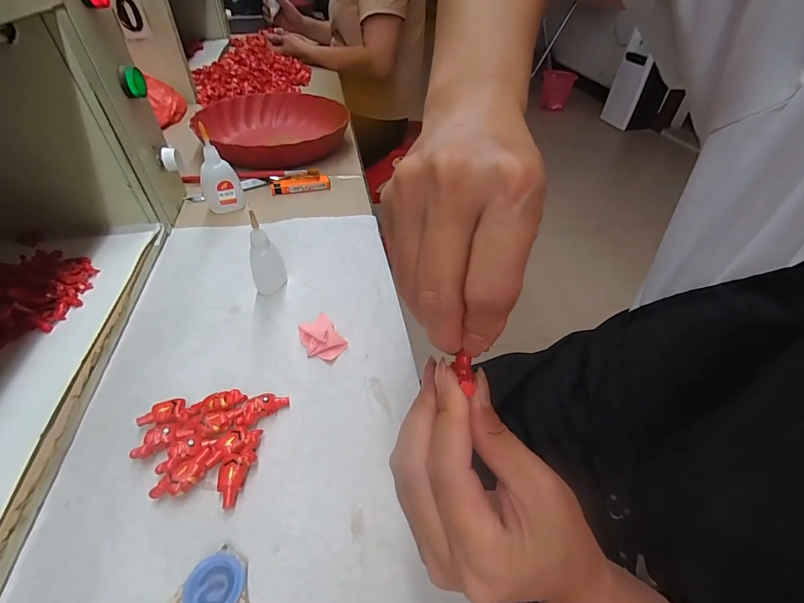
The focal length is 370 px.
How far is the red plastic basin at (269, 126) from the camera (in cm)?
63.4
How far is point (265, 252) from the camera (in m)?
0.34
